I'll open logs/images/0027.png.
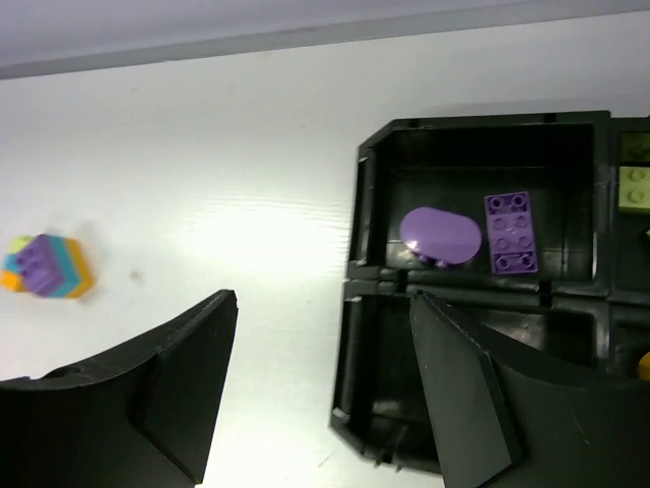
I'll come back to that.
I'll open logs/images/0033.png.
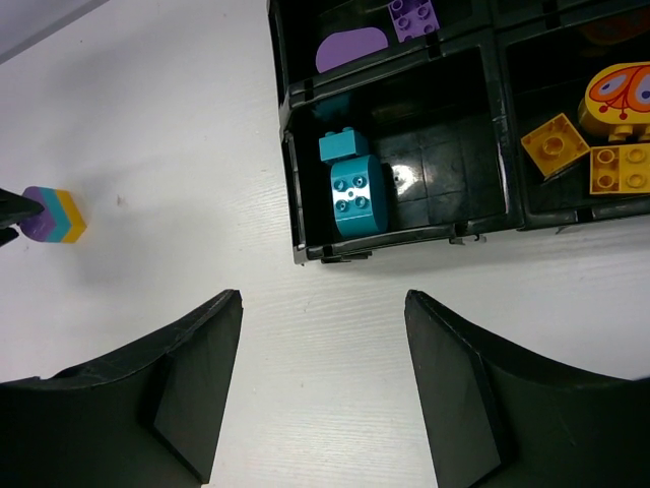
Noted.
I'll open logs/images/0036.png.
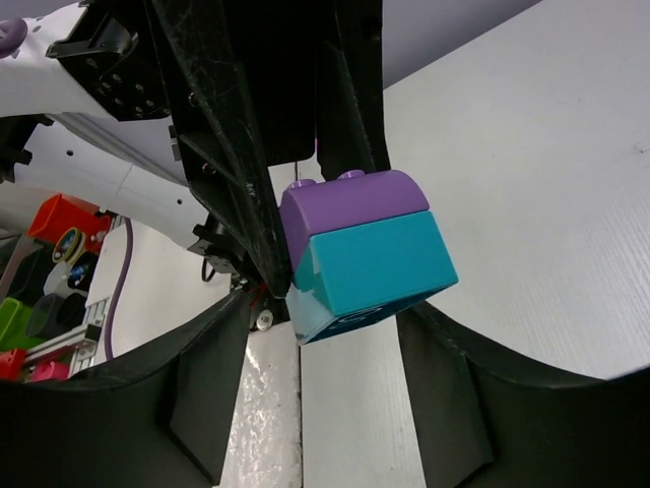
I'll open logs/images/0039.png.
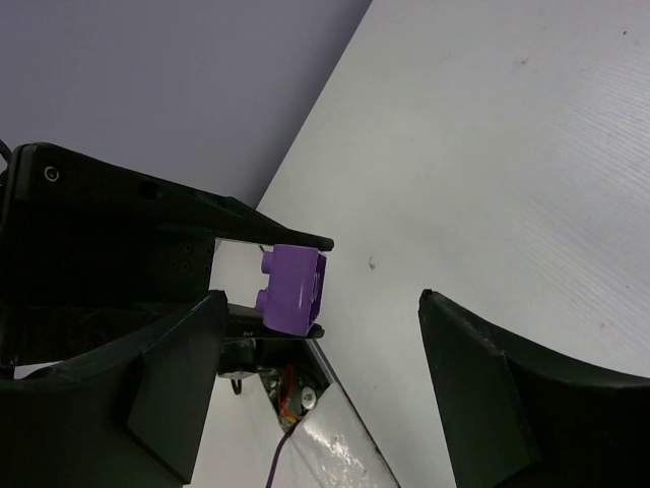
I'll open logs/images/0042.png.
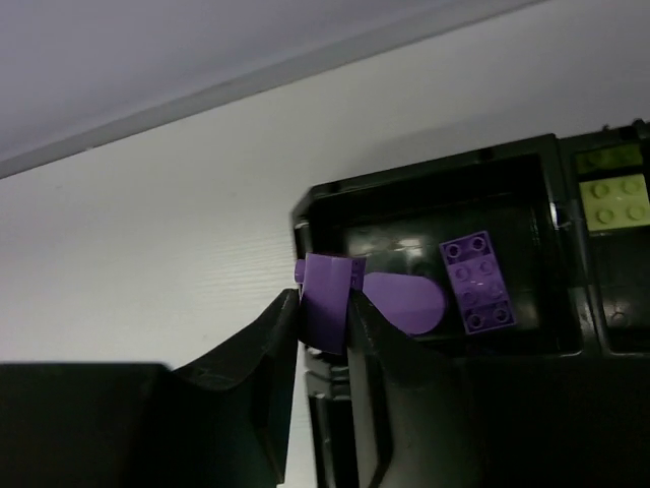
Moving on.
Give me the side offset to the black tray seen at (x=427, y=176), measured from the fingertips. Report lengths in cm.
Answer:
right: 6.0 centimeters
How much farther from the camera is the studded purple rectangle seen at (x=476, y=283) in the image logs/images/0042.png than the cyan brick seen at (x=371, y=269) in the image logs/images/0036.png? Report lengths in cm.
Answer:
17.0 centimeters
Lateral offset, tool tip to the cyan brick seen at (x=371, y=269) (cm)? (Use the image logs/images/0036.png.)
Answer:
right: 1.1 centimeters
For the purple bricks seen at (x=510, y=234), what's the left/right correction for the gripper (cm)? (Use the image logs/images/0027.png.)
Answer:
right: 14.4 centimeters
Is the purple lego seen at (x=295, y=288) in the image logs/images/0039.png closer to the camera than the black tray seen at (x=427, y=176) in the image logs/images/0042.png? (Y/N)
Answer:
Y
